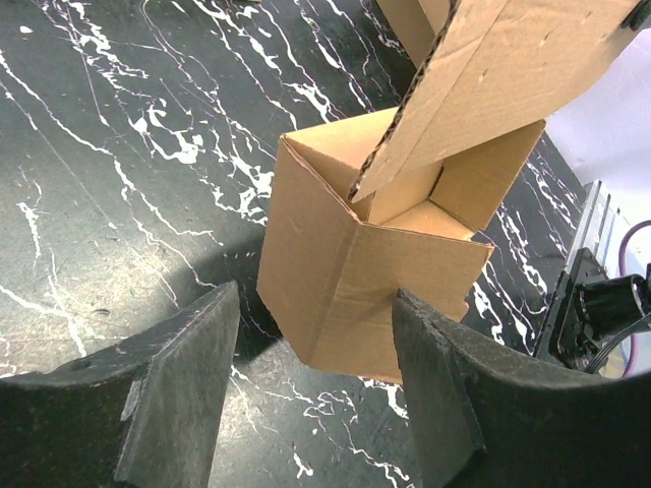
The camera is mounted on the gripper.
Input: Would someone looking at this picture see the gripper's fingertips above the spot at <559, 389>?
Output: Yes.
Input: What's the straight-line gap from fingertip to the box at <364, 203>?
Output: I'd put it at 1.6 inches.
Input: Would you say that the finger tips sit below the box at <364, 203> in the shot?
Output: Yes.
